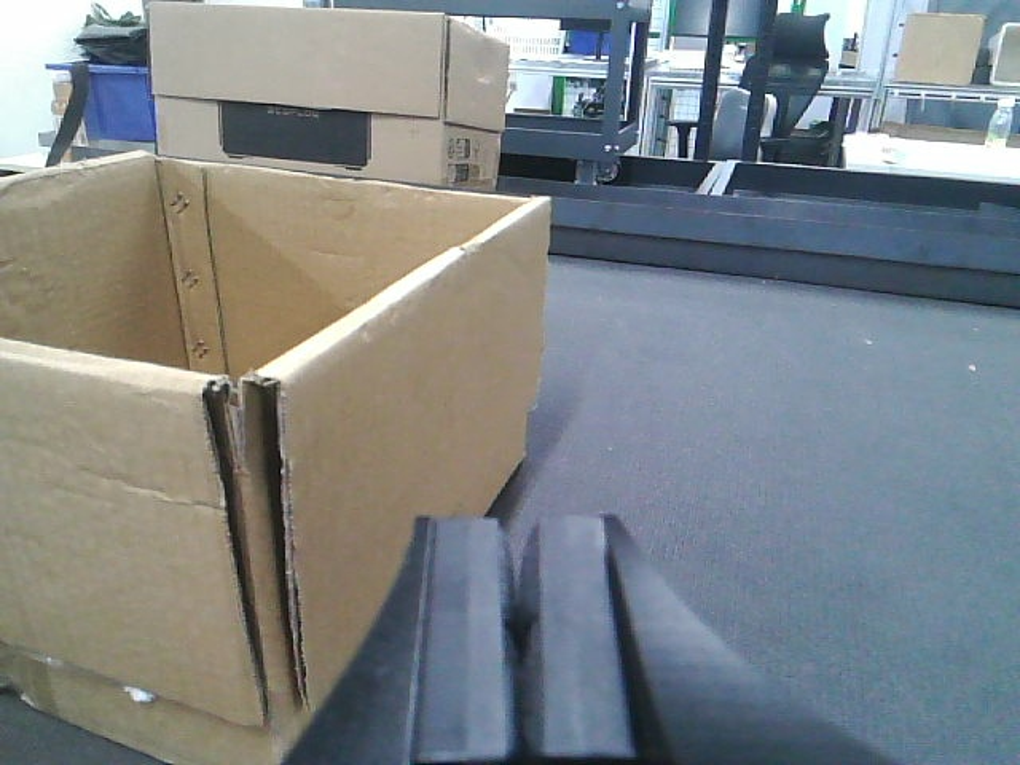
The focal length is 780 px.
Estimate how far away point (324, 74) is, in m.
1.035
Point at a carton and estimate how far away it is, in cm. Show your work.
Location: (362, 94)
Edges: (151, 79), (504, 104)
Size in pixels = √((504 − 151)² + (104 − 79)²) = 354 px
True size ≈ 48.3 cm
Depth = focal length × true size ÷ size in pixels = 780 × 48.3 ÷ 354 = 106.4 cm
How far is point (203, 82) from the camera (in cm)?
109.4
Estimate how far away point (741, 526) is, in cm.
50.3
